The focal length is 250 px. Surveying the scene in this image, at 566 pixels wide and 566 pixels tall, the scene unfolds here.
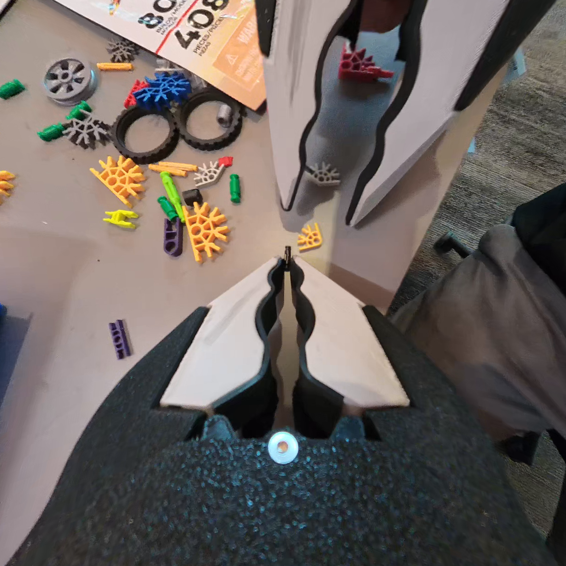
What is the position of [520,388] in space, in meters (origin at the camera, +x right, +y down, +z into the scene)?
(0.227, 0.101, 0.235)

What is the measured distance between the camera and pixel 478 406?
258 mm

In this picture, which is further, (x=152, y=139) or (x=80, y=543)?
(x=152, y=139)

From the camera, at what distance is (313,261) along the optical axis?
153 millimetres

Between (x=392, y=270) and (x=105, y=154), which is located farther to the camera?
(x=105, y=154)

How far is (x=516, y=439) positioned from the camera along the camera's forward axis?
0.713m

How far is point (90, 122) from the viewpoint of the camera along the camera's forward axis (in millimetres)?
177

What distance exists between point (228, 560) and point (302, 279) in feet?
0.292

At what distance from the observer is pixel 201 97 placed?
17.8cm

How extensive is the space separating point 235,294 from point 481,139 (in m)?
1.248

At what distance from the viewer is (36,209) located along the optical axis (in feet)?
0.570

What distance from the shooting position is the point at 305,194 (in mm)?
162

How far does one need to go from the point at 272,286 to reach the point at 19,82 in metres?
0.255

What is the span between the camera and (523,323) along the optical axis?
9.53 inches

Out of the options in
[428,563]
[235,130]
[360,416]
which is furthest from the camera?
[235,130]

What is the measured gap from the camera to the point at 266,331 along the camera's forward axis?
0.335 ft

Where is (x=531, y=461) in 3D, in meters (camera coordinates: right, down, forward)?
(0.679, 0.487, 0.670)

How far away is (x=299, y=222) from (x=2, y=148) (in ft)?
0.718

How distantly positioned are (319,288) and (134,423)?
7.4 centimetres

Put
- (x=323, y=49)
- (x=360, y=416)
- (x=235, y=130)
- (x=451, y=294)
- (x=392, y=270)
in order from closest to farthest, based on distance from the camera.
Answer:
(x=360, y=416), (x=323, y=49), (x=392, y=270), (x=235, y=130), (x=451, y=294)

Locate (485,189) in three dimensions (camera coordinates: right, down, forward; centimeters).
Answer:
(72.9, -33.3, 89.5)
